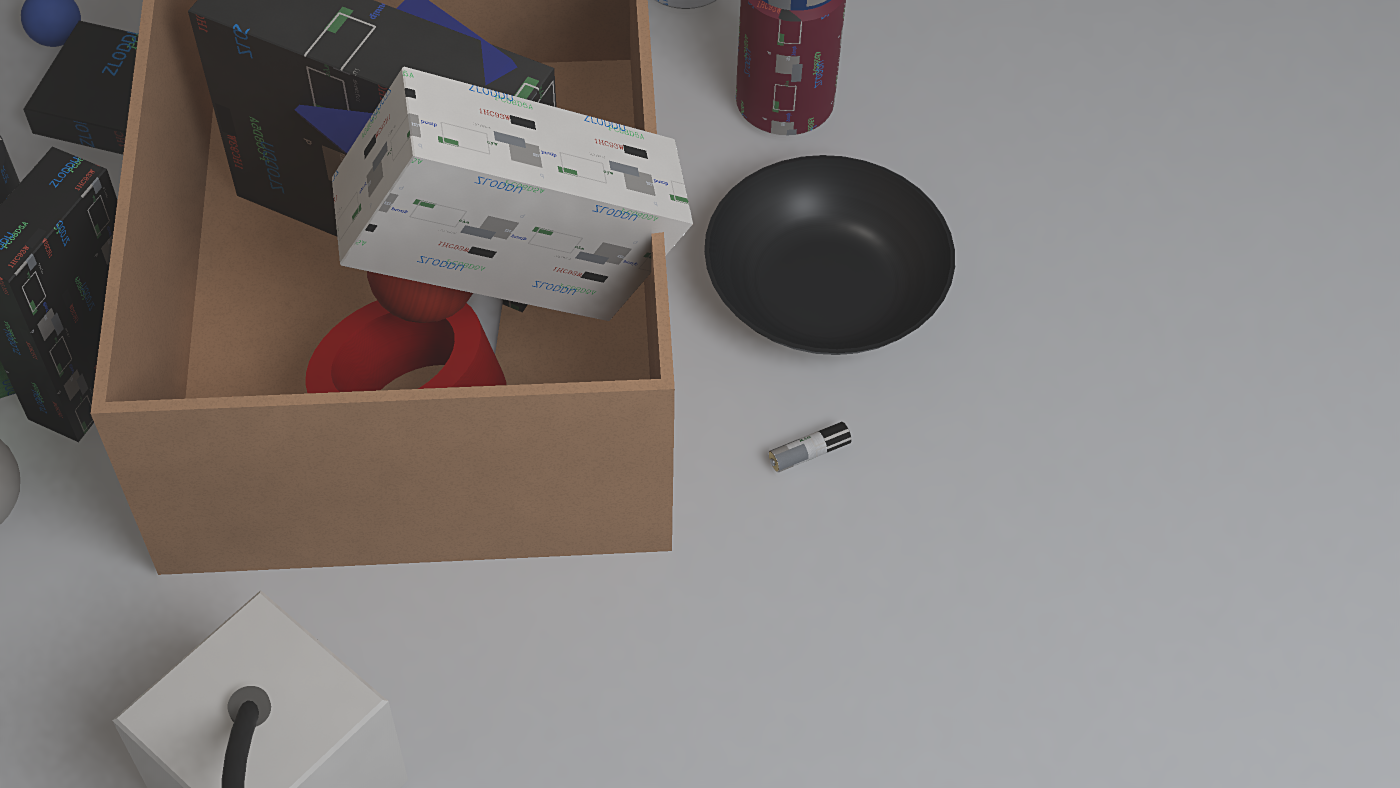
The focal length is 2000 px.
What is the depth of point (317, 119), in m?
1.194
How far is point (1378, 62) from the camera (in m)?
1.418
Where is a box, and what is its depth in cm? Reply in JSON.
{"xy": [55, 287], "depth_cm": 112.9}
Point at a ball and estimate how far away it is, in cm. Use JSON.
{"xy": [49, 20], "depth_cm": 137.0}
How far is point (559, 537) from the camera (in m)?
1.162
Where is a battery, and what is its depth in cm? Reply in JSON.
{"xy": [810, 447], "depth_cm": 121.1}
